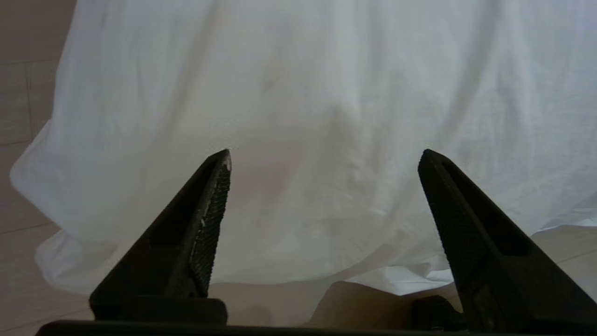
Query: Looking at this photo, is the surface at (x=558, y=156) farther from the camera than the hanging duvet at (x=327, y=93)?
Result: yes
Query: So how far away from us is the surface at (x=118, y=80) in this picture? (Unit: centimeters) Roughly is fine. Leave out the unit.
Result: 17
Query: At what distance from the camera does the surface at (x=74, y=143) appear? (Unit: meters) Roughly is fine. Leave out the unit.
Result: 0.18
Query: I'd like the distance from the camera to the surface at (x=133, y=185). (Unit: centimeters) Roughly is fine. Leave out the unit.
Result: 18
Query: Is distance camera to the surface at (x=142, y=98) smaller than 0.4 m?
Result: yes
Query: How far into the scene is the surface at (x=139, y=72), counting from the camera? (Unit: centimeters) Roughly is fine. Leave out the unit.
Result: 16
